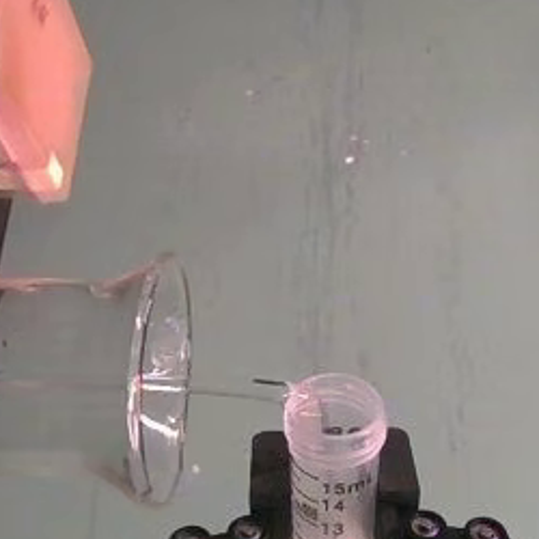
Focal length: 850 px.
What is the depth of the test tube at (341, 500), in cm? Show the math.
Physical size ≈ 1.4 cm
Opposite edges: (292, 500), (376, 500)
Size in pixels = 376 − 292 = 84 px
Distance from the camera = focal length × physical size ÷ size in pixels = 850 × 1.4 ÷ 84 = 14.2 cm
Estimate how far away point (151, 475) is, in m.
0.142
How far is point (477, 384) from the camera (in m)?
0.764
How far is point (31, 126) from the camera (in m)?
0.355
